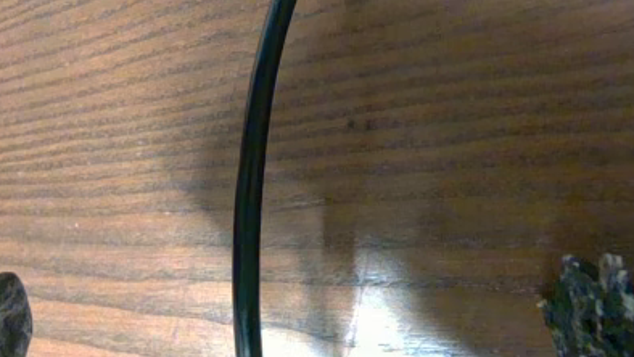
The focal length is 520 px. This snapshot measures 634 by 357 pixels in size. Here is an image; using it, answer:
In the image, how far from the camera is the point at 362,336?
0.388 ft

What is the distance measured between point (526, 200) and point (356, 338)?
47 millimetres

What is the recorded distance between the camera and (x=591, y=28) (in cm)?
9.6

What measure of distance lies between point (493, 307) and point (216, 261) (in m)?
0.065

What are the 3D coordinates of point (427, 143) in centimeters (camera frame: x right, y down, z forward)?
(2.2, -0.7, 10.9)

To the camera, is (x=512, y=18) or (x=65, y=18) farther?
(x=65, y=18)

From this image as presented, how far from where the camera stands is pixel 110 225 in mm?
145

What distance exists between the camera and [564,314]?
3.60 inches

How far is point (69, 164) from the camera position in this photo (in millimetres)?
149

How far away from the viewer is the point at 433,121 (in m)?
0.108

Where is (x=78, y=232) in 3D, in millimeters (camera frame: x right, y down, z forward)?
(-70, 16, 150)

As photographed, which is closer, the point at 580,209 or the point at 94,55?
the point at 580,209

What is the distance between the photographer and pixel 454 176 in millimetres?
108

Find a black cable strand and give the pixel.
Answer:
(251, 169)

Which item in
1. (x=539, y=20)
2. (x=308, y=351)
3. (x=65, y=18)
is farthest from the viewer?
(x=65, y=18)

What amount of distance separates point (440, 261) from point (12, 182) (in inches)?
5.22

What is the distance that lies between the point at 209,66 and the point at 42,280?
0.288 ft

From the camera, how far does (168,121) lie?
0.134m
